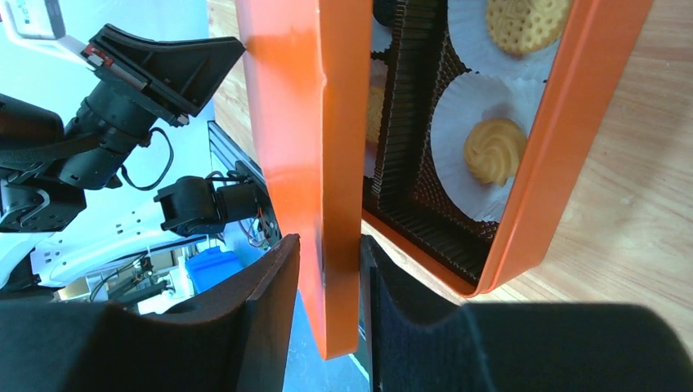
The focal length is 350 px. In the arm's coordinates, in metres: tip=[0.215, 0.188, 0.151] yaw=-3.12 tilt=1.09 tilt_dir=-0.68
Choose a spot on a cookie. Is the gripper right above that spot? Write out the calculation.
Cookie: pixel (497, 139)
Spot straight below the gripper: (329, 239)
Error right in the image ~ -0.006 m (measured in the arm's xy plane; from this camera angle, the point appears right of the landing spot)
Error up in the image ~ 0.034 m
Image right, in the arm's axes = (cos(yaw), sin(yaw)) = (cos(-3.12), sin(-3.12)) = (-1.000, -0.022)
Image up, in the arm's axes = (-sin(yaw), cos(yaw)) = (0.022, -1.000)
Move = error right * image right + error up * image up = -0.006 * (-1.000, -0.022) + 0.034 * (0.022, -1.000) = (0.007, -0.034) m
Target = tip + move = (0.215, 0.188) + (0.007, -0.034) = (0.222, 0.154) m
Length of the move = sqrt(0.007**2 + (-0.034)**2) = 0.035 m
Lined up (within 0.02 m)? 0.035 >= 0.02, so no
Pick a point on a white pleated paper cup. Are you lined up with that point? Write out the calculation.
White pleated paper cup: pixel (480, 97)
Spot straight below the gripper: (329, 239)
Error right in the image ~ -0.021 m (measured in the arm's xy plane; from this camera angle, the point appears right of the landing spot)
Error up in the image ~ 0.059 m
Image right, in the arm's axes = (cos(yaw), sin(yaw)) = (cos(-3.12), sin(-3.12)) = (-1.000, -0.022)
Image up, in the arm's axes = (-sin(yaw), cos(yaw)) = (0.022, -1.000)
Move = error right * image right + error up * image up = -0.021 * (-1.000, -0.022) + 0.059 * (0.022, -1.000) = (0.022, -0.059) m
Target = tip + move = (0.215, 0.188) + (0.022, -0.059) = (0.237, 0.129) m
Length of the move = sqrt(0.022**2 + (-0.059)**2) = 0.063 m
Lined up (within 0.02 m)? 0.063 >= 0.02, so no
